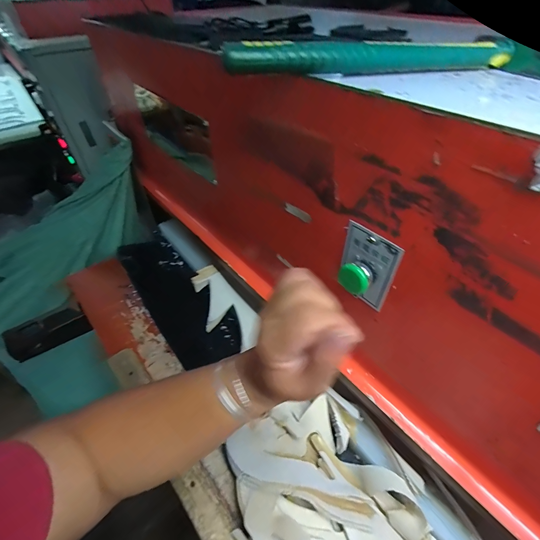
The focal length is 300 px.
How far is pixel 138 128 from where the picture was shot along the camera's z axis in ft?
2.625

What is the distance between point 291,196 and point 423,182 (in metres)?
0.323

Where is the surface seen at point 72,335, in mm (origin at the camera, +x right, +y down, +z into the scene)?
(-440, 146, 660)

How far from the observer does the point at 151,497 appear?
1.049m

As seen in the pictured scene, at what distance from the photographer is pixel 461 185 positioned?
0.204 meters

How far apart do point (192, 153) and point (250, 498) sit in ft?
2.783

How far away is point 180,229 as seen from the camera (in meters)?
0.778

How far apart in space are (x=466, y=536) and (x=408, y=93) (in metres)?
0.494

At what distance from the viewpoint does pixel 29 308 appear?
0.777 m

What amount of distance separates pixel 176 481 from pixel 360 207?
399 millimetres

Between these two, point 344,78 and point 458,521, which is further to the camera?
point 458,521

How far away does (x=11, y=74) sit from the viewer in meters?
1.510

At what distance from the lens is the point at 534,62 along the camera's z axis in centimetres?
27.5

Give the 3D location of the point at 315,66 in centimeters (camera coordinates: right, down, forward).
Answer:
(3.9, -17.6, 25.6)

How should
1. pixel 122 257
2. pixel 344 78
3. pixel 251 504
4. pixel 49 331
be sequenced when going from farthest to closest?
pixel 122 257 > pixel 49 331 > pixel 251 504 > pixel 344 78

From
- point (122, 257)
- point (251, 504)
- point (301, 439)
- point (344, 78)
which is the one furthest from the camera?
point (122, 257)

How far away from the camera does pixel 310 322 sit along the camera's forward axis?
0.626ft

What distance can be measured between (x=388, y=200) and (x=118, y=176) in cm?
67.2

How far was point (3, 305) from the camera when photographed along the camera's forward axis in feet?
2.543

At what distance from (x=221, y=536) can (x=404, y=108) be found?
1.532 ft

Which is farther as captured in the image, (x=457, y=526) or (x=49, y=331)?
(x=49, y=331)

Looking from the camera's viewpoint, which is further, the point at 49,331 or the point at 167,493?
the point at 167,493

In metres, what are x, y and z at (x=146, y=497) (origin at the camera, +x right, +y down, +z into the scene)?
(-0.435, 0.803, 1.048)
